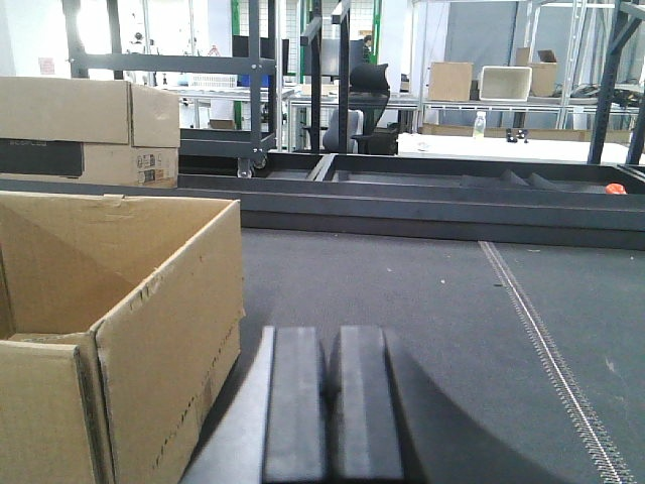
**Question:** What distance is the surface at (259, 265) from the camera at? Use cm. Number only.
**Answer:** 86.6

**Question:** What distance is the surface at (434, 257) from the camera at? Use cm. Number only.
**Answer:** 91.8

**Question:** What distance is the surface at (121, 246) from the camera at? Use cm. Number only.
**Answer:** 60.2

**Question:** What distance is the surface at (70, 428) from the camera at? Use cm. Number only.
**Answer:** 28.6

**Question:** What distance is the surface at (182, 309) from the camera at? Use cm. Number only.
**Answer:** 40.5

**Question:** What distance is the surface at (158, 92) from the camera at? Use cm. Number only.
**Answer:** 113.1

